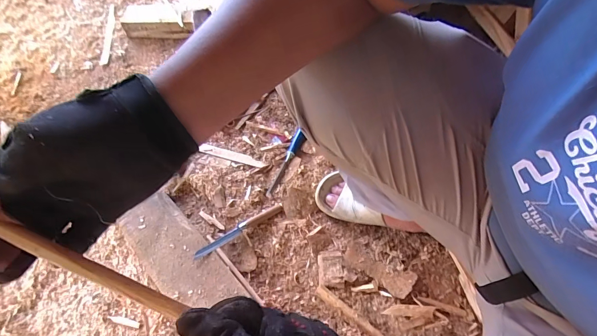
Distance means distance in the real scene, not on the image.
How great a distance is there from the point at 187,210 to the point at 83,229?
0.502 metres

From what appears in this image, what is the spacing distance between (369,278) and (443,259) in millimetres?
158

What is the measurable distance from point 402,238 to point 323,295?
207 mm

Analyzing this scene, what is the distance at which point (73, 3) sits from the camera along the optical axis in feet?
4.158

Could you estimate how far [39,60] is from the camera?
41.40 inches

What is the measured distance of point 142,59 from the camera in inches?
41.69

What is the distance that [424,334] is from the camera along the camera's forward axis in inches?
24.46

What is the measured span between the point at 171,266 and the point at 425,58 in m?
0.583

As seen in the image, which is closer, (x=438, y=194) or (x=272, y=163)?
(x=438, y=194)

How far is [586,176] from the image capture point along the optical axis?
0.641ft

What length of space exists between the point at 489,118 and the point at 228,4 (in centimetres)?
30.6

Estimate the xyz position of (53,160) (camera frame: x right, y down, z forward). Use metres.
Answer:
(-0.158, -0.005, 0.213)

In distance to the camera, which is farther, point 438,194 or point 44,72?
point 44,72

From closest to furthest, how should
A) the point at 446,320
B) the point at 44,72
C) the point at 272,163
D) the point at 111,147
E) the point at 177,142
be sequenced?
the point at 111,147 < the point at 177,142 < the point at 446,320 < the point at 272,163 < the point at 44,72

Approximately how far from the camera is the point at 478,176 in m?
0.392

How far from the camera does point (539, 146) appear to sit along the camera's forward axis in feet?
0.766

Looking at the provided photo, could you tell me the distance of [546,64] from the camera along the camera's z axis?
0.217 metres

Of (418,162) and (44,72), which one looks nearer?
(418,162)

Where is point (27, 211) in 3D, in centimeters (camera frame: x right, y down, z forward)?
(-21.5, 3.4, 26.1)

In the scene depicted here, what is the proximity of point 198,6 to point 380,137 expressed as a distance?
1.020 meters

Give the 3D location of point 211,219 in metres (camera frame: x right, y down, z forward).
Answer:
(-0.198, 0.116, 0.750)

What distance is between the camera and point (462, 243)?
44.6 centimetres

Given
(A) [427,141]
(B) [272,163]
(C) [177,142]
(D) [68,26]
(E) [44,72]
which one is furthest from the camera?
(D) [68,26]
